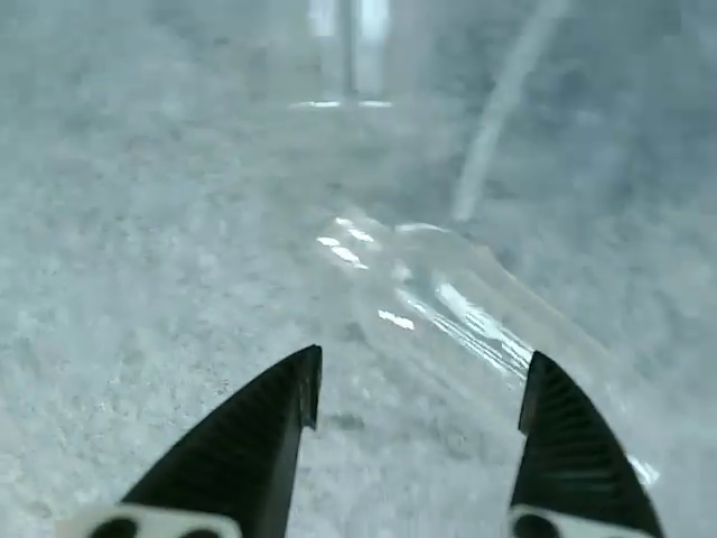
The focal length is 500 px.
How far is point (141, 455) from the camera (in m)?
0.217
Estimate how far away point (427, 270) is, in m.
0.170
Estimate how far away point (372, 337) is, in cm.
18.2
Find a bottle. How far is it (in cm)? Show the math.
Pixel: (437, 303)
Endpoints: (439, 389), (518, 281)
Size in the image = √((518 − 439)² + (389 − 281)²) = 134 px
Real size ≈ 5.0 cm
Distance = focal length × real size / size in the image = 500 × 5.0 / 134 = 18.7 cm
